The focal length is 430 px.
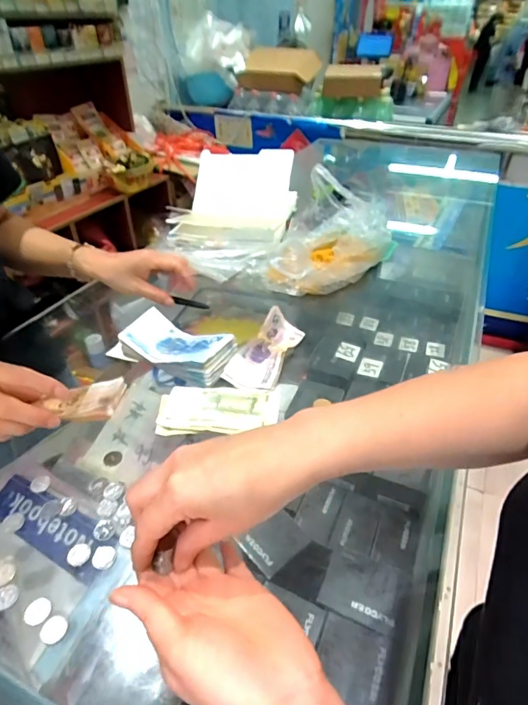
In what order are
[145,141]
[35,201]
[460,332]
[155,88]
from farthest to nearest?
[155,88] → [145,141] → [35,201] → [460,332]

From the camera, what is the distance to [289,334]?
0.596 meters

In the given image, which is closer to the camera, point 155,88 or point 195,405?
point 195,405

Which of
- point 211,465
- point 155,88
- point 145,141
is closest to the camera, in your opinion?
point 211,465

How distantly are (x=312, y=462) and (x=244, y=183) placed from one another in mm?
860

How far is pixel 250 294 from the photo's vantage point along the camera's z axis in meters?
1.015

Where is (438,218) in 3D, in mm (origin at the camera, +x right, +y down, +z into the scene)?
(564, -430, 1380)

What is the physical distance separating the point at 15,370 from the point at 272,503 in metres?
0.305

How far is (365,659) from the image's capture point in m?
0.355

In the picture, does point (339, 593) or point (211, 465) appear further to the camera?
point (339, 593)

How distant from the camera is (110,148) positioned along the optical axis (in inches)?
73.28

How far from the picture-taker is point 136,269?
0.631 metres

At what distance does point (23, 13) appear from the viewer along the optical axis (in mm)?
1371

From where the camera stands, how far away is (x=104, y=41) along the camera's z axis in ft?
5.445

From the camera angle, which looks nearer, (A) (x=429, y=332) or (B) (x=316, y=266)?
(B) (x=316, y=266)

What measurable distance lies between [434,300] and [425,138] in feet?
4.762

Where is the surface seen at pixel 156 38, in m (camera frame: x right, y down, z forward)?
(-0.591, -1.731, 2.360)

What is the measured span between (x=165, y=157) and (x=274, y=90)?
2.645 feet

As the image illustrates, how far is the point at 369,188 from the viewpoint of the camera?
1507mm

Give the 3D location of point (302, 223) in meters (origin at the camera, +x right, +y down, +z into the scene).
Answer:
(0.066, -0.221, 0.734)

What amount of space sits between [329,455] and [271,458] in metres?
0.038

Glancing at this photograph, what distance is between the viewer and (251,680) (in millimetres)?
218

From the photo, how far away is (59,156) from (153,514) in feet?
5.839
